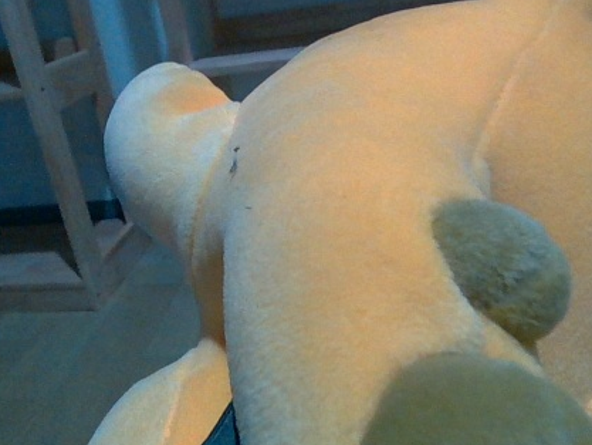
Q: So how far away from us is the surface at 232,263 in this picture (cm)? Just the number.
A: 8.2
Q: What's the camera depth reading for the soft orange-yellow plush animal near 419,209 (cm)? Just the number. It may not be in the frame, in which case answer null.
A: 7.3
Q: how far is it the surface at 217,431 to the surface at 349,398
Measure in cm. Just the number.
A: 2.1
